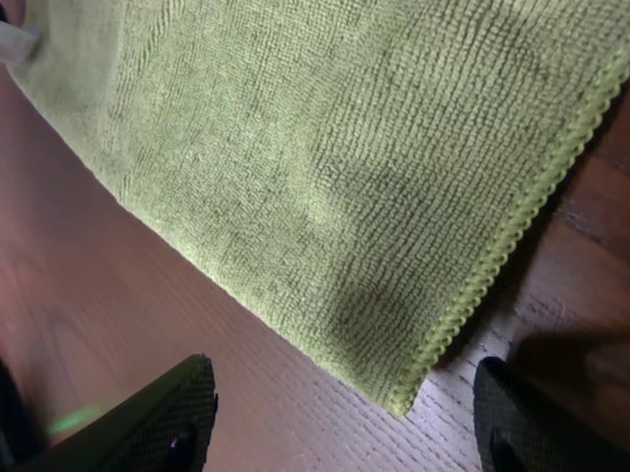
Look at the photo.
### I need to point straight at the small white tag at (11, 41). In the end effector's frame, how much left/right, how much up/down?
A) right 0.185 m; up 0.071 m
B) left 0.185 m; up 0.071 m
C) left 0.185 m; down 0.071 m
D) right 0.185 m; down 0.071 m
B)

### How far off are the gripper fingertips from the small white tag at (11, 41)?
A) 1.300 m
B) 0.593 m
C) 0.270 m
C)

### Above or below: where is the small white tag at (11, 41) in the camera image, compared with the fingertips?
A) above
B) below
A)

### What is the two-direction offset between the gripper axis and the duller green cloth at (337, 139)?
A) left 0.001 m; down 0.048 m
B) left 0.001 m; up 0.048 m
B)

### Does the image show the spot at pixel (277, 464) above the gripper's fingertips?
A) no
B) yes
A)

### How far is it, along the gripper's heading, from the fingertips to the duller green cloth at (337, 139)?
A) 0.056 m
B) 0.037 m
B)

